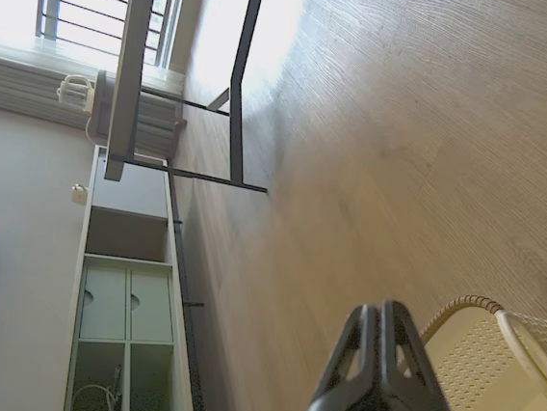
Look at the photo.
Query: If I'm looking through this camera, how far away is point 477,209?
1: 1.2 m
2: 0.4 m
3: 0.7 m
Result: 3: 0.7 m
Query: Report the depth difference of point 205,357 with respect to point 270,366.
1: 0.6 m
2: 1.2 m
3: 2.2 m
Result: 1: 0.6 m
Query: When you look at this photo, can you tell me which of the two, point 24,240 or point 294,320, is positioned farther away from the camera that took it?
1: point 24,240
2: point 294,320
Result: 1: point 24,240
